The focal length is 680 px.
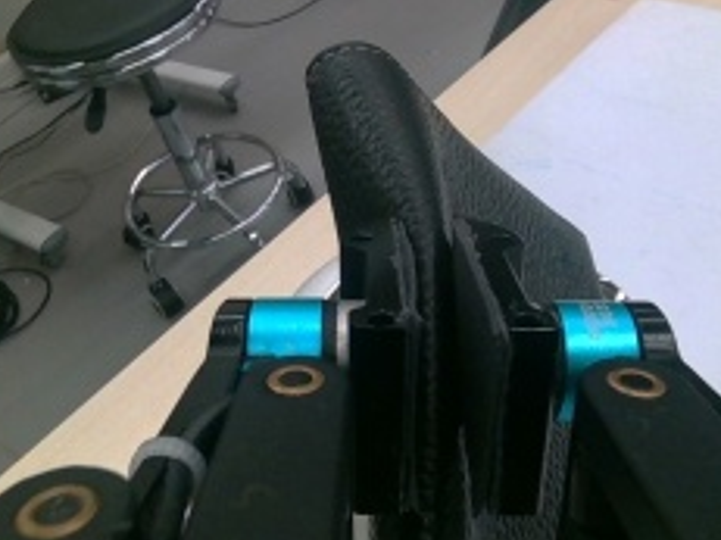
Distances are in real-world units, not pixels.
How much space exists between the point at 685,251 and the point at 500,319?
0.973 feet

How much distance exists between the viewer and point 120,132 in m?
1.791

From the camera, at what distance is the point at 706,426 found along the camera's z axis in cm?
6.6

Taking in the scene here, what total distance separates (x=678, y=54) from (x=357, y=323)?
0.452m

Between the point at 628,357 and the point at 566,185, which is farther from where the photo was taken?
the point at 566,185

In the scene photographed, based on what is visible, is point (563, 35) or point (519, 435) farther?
point (563, 35)

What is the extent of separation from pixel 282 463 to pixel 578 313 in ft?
0.145

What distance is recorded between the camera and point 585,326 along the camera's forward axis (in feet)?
0.277

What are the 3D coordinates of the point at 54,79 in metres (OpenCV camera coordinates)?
(-0.428, -0.267, 0.949)

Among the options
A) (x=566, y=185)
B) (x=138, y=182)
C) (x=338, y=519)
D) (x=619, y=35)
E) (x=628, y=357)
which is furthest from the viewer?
(x=138, y=182)

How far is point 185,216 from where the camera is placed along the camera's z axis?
1.398m

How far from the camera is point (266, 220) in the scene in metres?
1.409

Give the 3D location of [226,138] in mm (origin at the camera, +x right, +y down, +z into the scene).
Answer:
(-315, -308, 1595)

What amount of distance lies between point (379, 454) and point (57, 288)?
1488 mm

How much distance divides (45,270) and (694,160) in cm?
140.4

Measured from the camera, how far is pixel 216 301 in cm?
40.3

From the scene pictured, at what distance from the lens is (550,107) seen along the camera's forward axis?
438 mm

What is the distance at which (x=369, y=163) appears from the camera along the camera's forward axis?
0.119m

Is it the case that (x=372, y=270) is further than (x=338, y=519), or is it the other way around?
(x=372, y=270)

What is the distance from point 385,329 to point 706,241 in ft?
1.027

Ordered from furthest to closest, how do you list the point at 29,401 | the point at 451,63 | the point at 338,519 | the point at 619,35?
the point at 451,63 → the point at 29,401 → the point at 619,35 → the point at 338,519

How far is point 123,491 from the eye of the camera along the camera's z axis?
60mm

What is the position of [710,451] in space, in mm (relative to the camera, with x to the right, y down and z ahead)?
(33, 17, 63)
